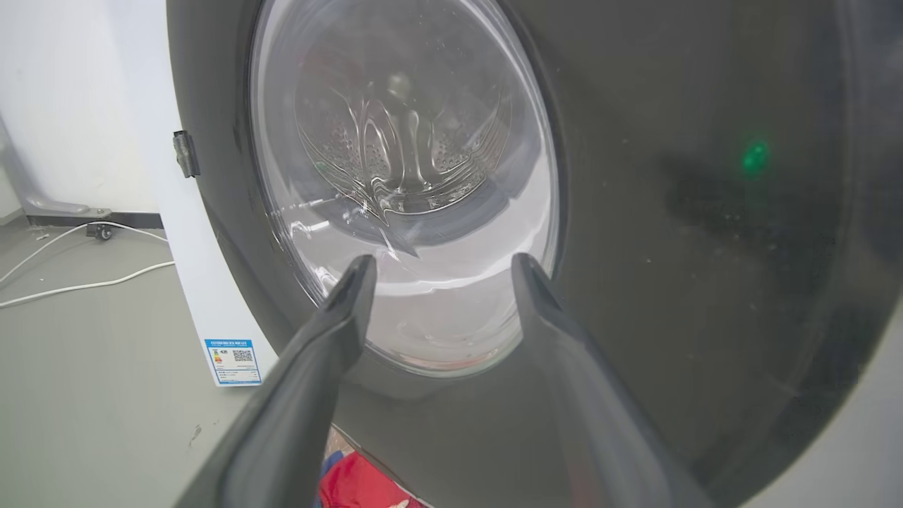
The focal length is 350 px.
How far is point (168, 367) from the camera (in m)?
0.644
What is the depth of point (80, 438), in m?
0.510
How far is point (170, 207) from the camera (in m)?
0.412
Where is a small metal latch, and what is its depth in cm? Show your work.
Position in the image: (183, 143)
Opposite edges: (179, 130), (191, 176)
Apparent size = sqrt((191 - 179)^2 + (176 - 130)^2) = 48 px
Actual size: about 4.7 cm
Depth = focal length * actual size / apparent size = 350 * 4.7 / 48 = 34.3 cm
